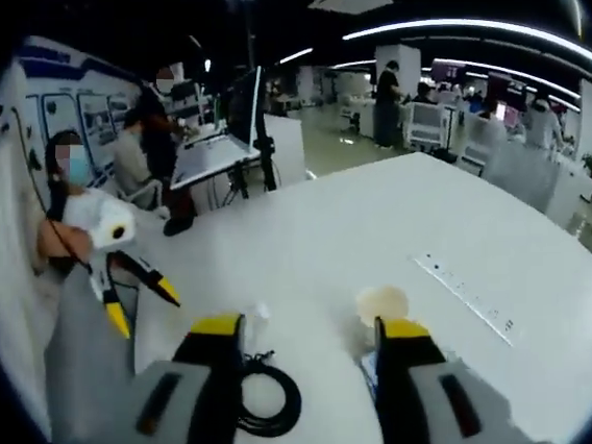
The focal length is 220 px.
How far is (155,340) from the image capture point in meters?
0.295

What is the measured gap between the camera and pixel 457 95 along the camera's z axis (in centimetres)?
213.8

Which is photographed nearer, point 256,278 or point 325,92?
point 256,278

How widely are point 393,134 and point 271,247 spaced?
138.19 inches

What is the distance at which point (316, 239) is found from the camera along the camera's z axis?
48.5 cm

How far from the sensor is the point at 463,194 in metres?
0.561

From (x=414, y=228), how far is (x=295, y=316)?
339 mm

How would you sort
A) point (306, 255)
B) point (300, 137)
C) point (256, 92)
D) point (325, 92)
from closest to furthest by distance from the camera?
point (306, 255), point (256, 92), point (300, 137), point (325, 92)

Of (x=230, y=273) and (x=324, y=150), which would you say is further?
(x=324, y=150)

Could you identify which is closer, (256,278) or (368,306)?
(368,306)

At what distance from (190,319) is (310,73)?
232.95 inches

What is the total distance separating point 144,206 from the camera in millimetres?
1322

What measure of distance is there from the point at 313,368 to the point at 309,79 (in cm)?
595.0

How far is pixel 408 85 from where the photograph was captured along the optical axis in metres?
4.247

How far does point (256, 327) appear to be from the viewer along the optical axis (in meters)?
0.318

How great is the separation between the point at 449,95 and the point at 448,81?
21.8 centimetres

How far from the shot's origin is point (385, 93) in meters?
2.847

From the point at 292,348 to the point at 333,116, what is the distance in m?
5.607

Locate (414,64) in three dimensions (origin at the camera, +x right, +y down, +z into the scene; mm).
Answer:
(2960, -4070, 3885)

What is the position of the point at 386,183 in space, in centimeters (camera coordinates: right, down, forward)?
(29.3, -12.5, 66.3)

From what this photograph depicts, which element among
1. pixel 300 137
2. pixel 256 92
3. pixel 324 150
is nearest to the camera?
pixel 256 92

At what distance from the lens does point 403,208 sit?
0.535 m

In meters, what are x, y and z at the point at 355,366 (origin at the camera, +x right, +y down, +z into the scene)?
(0.079, 0.198, 0.244)
